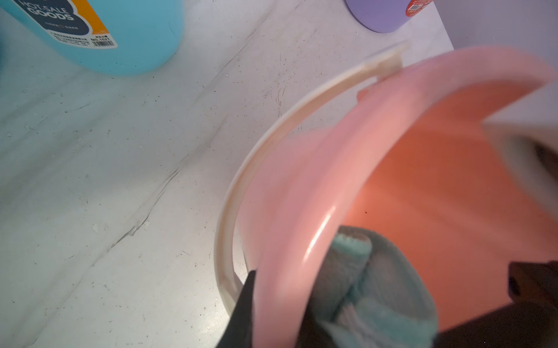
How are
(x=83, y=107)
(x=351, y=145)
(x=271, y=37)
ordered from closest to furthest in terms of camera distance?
1. (x=351, y=145)
2. (x=83, y=107)
3. (x=271, y=37)

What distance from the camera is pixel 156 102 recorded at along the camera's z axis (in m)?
0.278

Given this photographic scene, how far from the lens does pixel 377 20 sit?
15.08 inches

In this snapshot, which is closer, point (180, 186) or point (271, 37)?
point (180, 186)

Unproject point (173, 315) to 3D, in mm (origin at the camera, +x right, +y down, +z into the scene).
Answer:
(-130, 172, 249)

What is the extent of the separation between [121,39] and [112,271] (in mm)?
248

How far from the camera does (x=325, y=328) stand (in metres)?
0.062

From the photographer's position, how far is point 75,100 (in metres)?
0.252

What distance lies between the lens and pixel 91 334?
0.226m

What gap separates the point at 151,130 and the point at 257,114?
153 mm

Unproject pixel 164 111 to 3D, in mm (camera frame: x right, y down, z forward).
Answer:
(-158, -81, 279)

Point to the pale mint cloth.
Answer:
(377, 286)

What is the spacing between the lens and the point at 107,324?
0.231m

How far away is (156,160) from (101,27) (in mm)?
141

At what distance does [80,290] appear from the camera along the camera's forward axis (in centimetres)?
22.8

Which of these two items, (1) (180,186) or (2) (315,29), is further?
(2) (315,29)

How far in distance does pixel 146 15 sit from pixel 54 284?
0.298 m

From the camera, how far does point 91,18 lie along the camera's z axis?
0.553ft
